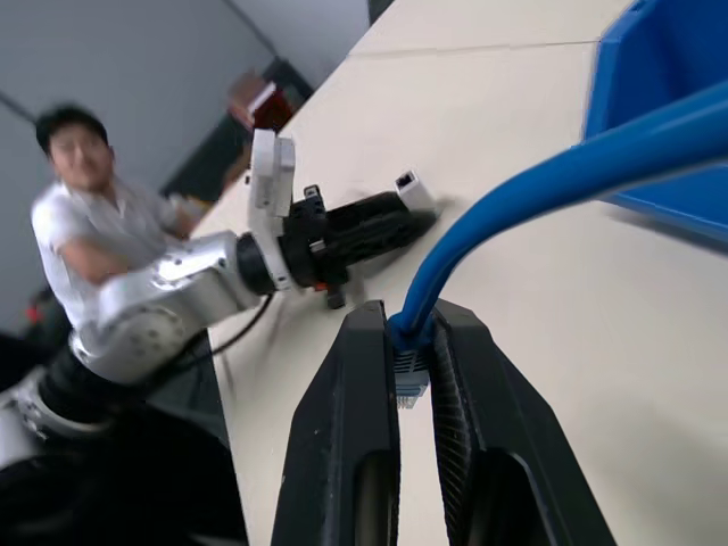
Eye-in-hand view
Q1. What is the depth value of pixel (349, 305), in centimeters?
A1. Roughly 32.2 centimeters.

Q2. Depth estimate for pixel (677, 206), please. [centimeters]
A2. Its depth is about 17.5 centimeters.

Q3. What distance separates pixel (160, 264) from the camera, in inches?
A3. That's 12.0 inches.

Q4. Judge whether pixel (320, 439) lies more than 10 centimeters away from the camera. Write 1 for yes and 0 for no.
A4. 0

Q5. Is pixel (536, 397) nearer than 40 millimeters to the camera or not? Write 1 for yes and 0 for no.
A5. 0

